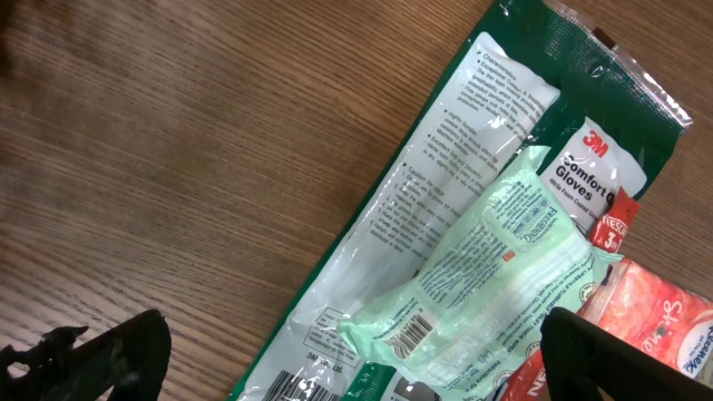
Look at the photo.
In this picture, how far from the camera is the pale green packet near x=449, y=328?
6.4 inches

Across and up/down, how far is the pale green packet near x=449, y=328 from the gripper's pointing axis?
1.7 inches to the right, 2.0 inches down

